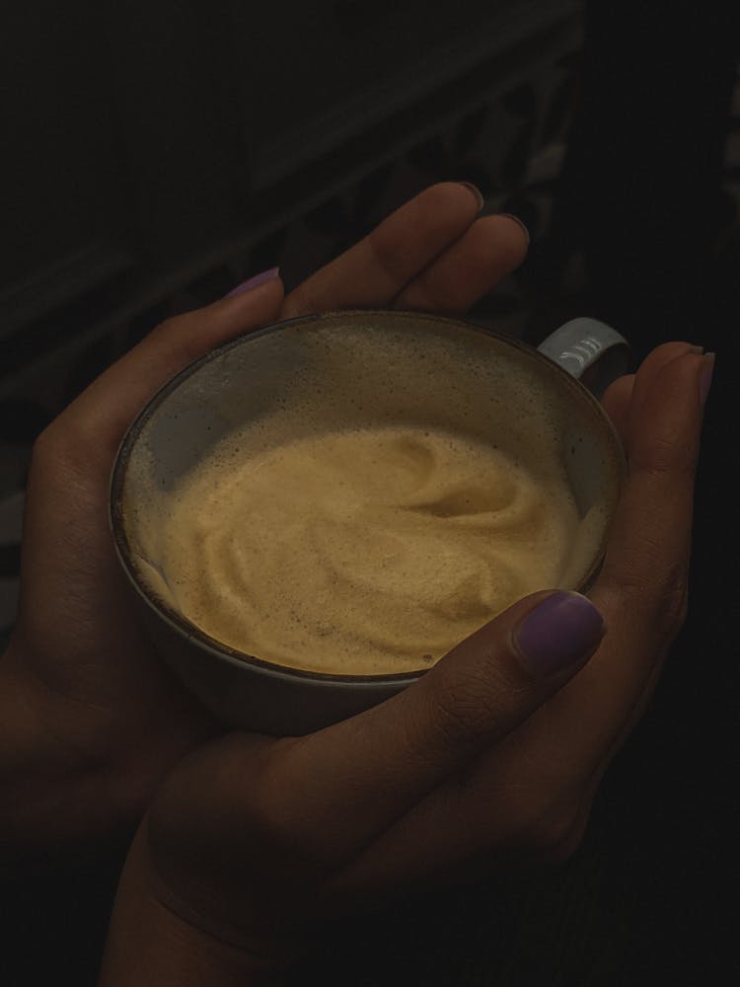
How far away does the cup near 350,402 sit from the point where this was shot?
357 mm
